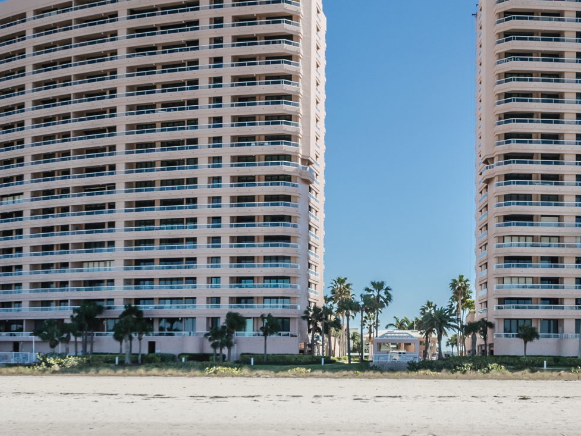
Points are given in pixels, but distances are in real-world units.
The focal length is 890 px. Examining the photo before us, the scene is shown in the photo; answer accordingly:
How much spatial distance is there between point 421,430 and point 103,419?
1071cm

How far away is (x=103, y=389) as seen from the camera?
4310 cm

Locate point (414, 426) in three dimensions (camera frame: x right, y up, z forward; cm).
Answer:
(370, -620, 2641)

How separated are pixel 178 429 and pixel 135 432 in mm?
1337

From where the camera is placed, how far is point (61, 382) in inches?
1956

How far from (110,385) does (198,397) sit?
32.4 ft

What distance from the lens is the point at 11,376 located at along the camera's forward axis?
57016 mm

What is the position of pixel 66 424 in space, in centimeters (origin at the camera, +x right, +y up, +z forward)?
(-684, -633, 2816)

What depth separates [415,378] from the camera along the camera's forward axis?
53.8 m

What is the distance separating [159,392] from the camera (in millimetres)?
41154

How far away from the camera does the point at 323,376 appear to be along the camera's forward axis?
2138 inches

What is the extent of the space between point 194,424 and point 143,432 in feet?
7.39

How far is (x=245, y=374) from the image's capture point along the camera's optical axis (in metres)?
58.4

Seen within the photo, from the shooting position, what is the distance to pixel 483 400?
3484 centimetres

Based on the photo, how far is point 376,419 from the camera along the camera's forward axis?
93.3 ft

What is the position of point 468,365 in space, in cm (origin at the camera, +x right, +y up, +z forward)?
(1593, -1316, 7849)
